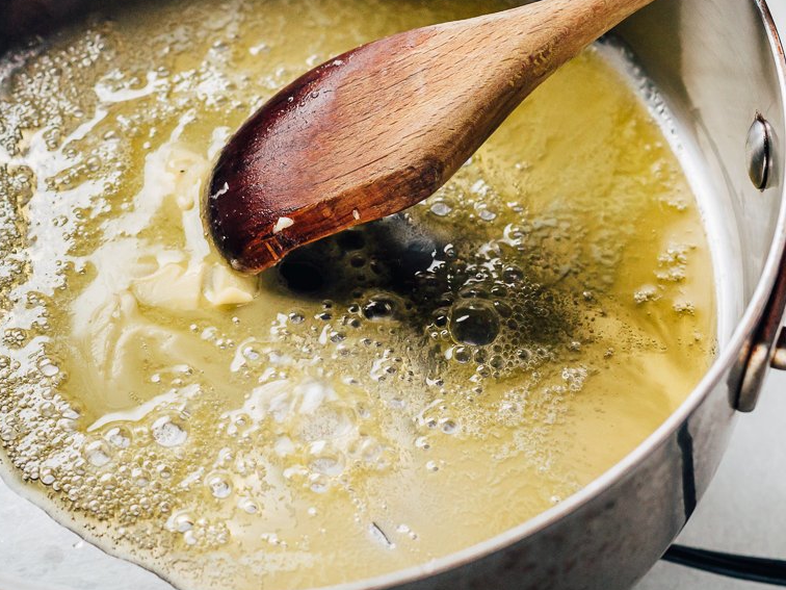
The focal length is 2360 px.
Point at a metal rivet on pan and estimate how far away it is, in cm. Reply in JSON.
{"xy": [760, 153], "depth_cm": 48.6}
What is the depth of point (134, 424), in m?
0.474
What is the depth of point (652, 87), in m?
0.538
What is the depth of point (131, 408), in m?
0.476
